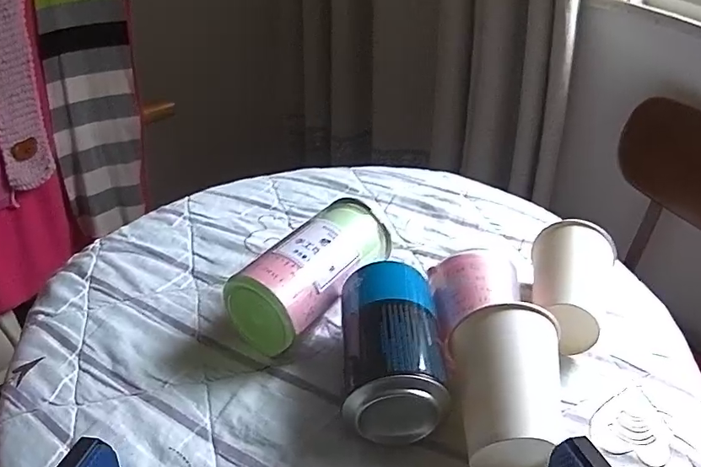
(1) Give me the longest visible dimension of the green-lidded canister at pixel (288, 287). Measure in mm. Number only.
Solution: 138
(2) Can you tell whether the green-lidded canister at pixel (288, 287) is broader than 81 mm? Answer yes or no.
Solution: no
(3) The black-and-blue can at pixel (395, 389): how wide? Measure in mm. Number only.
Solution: 56
